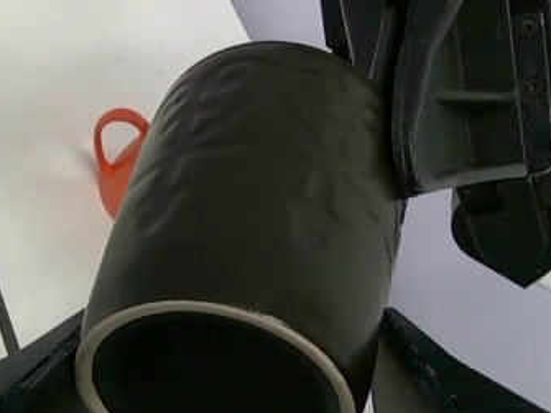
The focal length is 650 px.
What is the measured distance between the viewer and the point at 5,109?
52.1 cm

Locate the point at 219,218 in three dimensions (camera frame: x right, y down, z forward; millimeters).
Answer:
(-10, 2, 110)

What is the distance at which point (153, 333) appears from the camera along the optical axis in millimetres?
126

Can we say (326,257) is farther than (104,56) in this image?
No

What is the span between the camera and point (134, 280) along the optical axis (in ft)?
0.34

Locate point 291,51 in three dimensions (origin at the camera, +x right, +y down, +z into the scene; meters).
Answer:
(0.004, -0.034, 0.143)

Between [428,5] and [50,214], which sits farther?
[50,214]

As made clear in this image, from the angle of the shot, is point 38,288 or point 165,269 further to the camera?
point 38,288

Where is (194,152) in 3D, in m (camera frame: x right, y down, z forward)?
(-0.015, -0.010, 0.122)

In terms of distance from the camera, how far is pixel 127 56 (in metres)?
0.66

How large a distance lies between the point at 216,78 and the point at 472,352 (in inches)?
31.64

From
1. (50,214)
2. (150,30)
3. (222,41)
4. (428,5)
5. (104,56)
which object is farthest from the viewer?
(222,41)

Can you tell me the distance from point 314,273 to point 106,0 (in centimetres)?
63.4

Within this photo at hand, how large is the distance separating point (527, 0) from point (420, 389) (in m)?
0.15

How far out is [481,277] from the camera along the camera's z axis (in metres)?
0.83

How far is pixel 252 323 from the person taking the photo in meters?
0.10

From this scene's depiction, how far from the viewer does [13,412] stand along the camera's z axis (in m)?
0.09

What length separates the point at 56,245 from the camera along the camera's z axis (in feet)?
1.66

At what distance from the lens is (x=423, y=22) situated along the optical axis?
0.17 m

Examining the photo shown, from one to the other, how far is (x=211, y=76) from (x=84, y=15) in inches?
21.71

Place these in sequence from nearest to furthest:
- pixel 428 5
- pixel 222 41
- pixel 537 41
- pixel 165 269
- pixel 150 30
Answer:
pixel 165 269 < pixel 428 5 < pixel 537 41 < pixel 150 30 < pixel 222 41

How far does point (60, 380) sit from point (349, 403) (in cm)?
4.6

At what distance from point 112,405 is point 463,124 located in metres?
0.13
